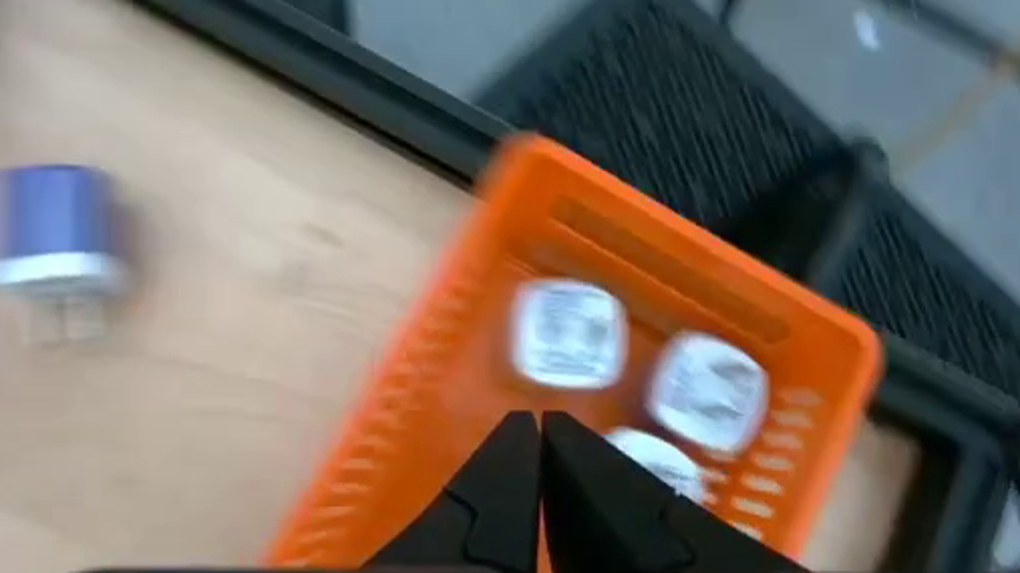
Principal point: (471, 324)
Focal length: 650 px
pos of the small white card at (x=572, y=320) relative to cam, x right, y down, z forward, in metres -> [0.029, -0.001, 0.190]
